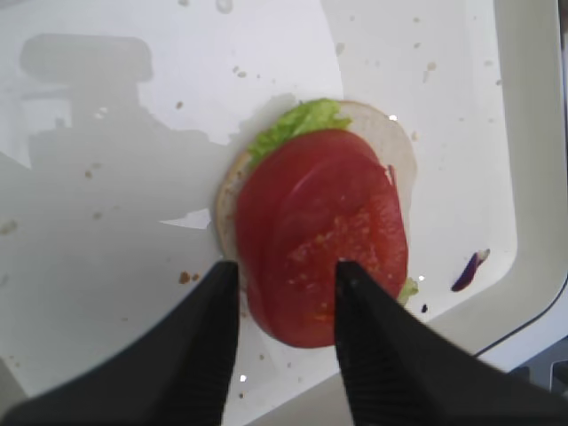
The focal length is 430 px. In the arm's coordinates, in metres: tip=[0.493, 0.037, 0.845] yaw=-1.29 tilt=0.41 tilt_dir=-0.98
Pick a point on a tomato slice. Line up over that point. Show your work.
Tomato slice: pixel (318, 204)
Going straight down, the gripper lands at: (253, 254)
Error right in the picture ~ 0.021 m
Error up in the picture ~ 0.016 m
Picture right, in the arm's axes = (cos(yaw), sin(yaw)) = (cos(-1.29), sin(-1.29)) = (0.277, -0.961)
Picture up, in the arm's axes = (-sin(yaw), cos(yaw)) = (0.961, 0.277)
Move = error right * picture right + error up * picture up = 0.021 * (0.277, -0.961) + 0.016 * (0.961, 0.277) = (0.021, -0.016) m
Goal = tip + move = (0.493, 0.037) + (0.021, -0.016) = (0.514, 0.021) m
Distance to move = sqrt(0.021**2 + (-0.016)**2) = 0.026 m
Lined up before moving (within 0.02 m)? 0.026 >= 0.02, so no
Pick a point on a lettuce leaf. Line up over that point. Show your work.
Lettuce leaf: pixel (314, 115)
Going straight down, the gripper lands at: (253, 254)
Error right in the picture ~ 0.025 m
Error up in the picture ~ 0.045 m
Picture right, in the arm's axes = (cos(yaw), sin(yaw)) = (cos(-1.29), sin(-1.29)) = (0.277, -0.961)
Picture up, in the arm's axes = (-sin(yaw), cos(yaw)) = (0.961, 0.277)
Move = error right * picture right + error up * picture up = 0.025 * (0.277, -0.961) + 0.045 * (0.961, 0.277) = (0.050, -0.012) m
Goal = tip + move = (0.493, 0.037) + (0.050, -0.012) = (0.543, 0.025) m
Distance to move = sqrt(0.050**2 + (-0.012)**2) = 0.051 m
Lined up before moving (within 0.02 m)? 0.051 >= 0.02, so no
